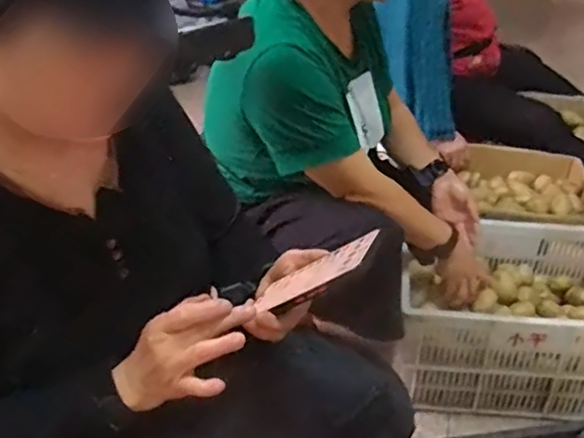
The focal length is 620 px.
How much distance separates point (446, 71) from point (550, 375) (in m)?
0.908

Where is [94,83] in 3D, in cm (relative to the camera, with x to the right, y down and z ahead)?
(-18.4, -12.7, 60.1)

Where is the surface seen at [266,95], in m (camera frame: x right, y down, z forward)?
(-0.041, -0.202, 1.024)

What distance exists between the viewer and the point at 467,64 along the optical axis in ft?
5.644

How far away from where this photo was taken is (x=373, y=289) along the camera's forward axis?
108.8cm

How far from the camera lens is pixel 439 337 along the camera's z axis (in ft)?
3.686

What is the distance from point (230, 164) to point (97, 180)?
0.546 m

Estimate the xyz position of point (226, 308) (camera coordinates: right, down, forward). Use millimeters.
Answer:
(-59, 81, 570)

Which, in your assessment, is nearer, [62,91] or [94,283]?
[62,91]

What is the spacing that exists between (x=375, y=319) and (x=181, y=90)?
57.5 centimetres

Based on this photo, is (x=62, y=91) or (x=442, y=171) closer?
(x=62, y=91)

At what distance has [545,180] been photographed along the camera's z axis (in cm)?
172.1

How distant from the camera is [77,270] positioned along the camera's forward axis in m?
0.693

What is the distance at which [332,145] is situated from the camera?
104.9 centimetres

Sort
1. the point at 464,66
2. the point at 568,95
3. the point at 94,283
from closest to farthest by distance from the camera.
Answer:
the point at 94,283 < the point at 464,66 < the point at 568,95

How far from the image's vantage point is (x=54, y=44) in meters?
0.563

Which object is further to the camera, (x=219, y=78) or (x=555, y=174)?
(x=555, y=174)

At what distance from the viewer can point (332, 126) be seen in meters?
1.032

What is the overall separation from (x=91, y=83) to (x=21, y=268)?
206mm

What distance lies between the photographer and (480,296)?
123.6 centimetres

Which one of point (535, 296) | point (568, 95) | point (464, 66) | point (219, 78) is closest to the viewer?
point (219, 78)

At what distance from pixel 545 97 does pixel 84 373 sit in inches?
77.81

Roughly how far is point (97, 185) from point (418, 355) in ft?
2.355
